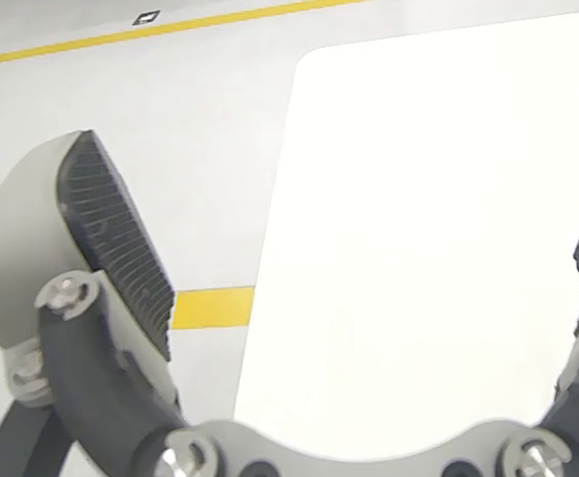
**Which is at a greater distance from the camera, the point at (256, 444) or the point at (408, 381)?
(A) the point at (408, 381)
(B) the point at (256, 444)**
A

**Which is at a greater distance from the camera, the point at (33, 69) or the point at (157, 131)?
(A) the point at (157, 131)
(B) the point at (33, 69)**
B

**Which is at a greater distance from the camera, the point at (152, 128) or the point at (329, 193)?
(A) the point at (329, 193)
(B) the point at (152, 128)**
B

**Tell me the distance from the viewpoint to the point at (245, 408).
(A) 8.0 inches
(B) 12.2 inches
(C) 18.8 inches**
B

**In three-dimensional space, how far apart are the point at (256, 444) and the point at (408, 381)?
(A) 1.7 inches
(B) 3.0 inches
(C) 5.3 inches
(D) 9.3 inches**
D

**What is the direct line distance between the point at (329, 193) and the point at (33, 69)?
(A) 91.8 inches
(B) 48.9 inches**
A

